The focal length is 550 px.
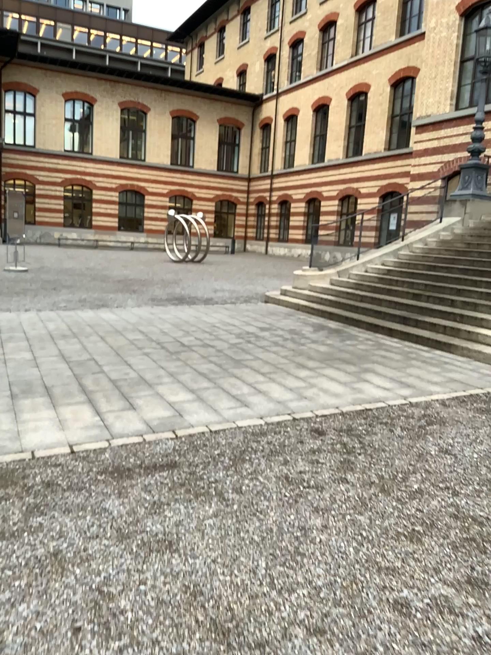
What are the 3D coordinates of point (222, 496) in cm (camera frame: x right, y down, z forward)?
(-13, 100, 311)

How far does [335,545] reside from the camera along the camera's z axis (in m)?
2.64

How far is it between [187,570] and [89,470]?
1230mm

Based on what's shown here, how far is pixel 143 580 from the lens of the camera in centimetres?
233

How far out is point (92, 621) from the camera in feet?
6.78

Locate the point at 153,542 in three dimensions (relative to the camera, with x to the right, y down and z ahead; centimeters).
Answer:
(-44, 106, 262)

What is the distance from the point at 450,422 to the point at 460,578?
2151 mm

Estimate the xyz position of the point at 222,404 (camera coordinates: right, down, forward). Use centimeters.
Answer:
(-19, 71, 466)

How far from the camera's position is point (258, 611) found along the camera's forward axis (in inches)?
85.2

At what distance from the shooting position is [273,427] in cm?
425

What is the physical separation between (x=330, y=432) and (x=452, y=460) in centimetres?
90

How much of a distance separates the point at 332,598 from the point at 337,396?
279 centimetres

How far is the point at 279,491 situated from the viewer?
3189 mm

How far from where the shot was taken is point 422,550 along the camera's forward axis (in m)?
2.63

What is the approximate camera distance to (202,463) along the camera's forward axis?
356 cm

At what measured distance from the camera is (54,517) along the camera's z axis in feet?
9.32
